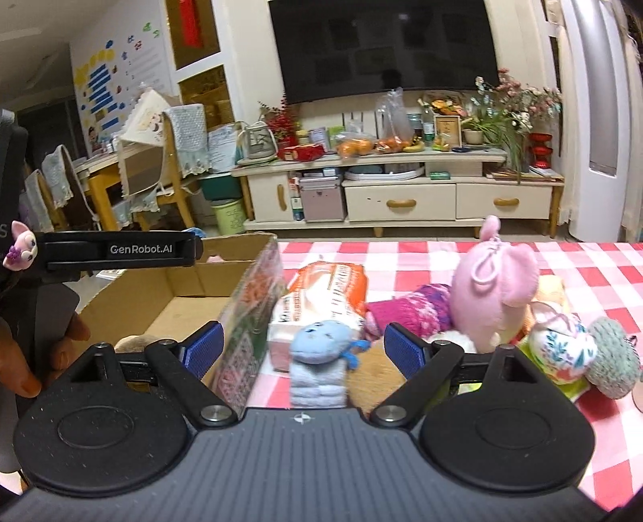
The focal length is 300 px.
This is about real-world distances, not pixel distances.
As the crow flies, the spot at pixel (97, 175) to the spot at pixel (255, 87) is 1.04 m.
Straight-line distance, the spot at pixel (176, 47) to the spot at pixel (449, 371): 2.22 m.
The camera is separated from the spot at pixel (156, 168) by 1.54 m.
